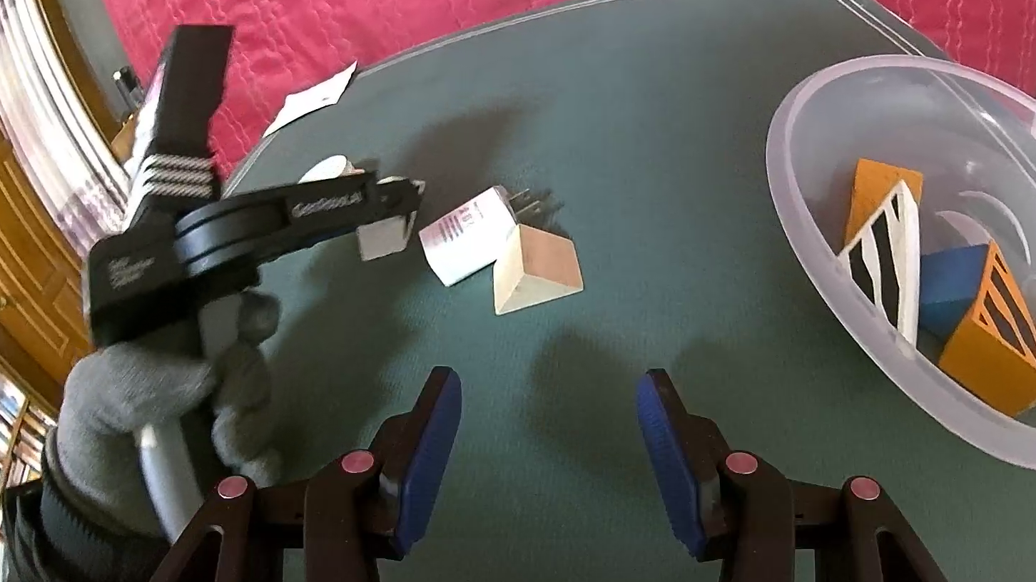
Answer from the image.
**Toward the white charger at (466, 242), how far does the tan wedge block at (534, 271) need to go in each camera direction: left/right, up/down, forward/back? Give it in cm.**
3 cm to the left, 1 cm up and 2 cm forward.

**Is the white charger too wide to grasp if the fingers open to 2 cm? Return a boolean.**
True

